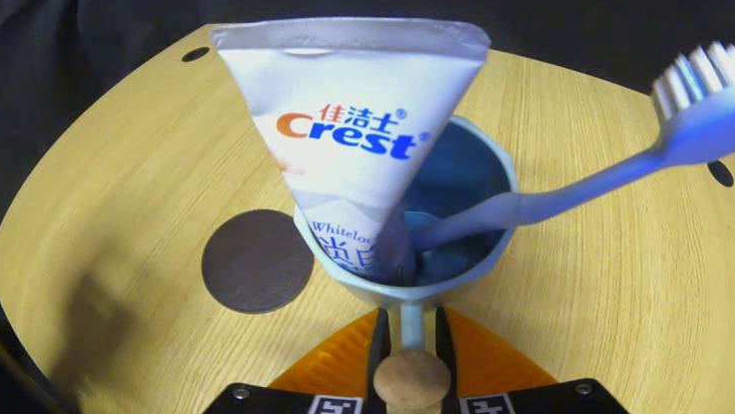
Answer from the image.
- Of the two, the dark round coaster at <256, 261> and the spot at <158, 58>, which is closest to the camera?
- The dark round coaster at <256, 261> is the nearer one.
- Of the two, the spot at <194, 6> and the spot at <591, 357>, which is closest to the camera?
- The spot at <591, 357> is the nearer one.
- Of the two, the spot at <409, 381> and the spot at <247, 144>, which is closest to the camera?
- The spot at <409, 381> is the nearer one.
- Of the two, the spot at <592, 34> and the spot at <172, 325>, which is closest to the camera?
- The spot at <172, 325> is the nearer one.
